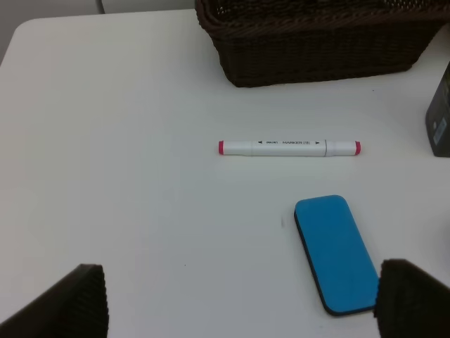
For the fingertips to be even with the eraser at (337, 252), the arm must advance 211 millimeters.
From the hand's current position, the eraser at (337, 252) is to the right.
